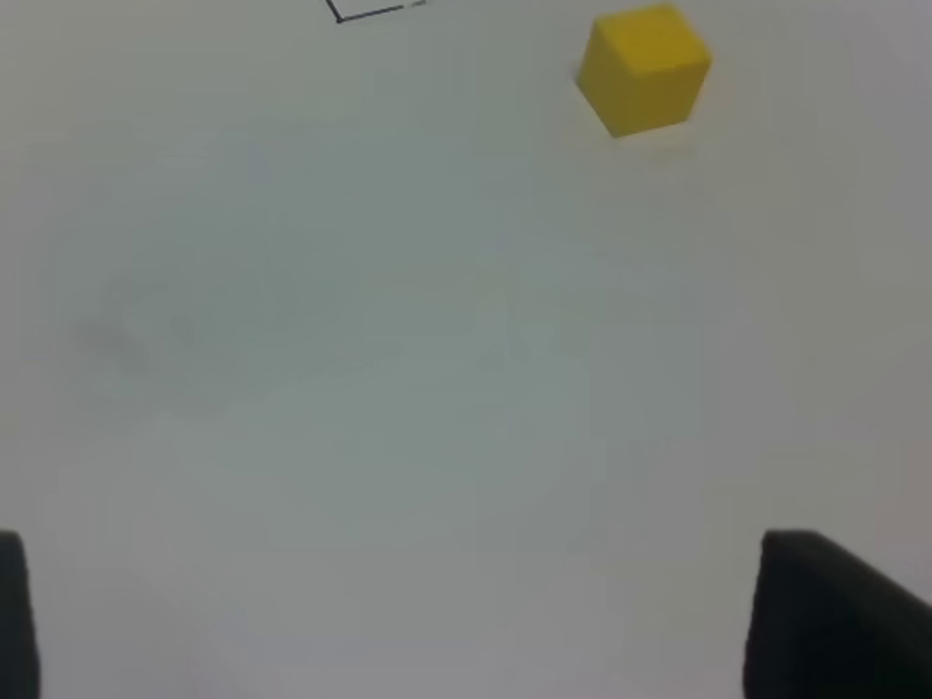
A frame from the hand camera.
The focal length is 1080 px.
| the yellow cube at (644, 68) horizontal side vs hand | right |
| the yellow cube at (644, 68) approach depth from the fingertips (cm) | 37.1 |
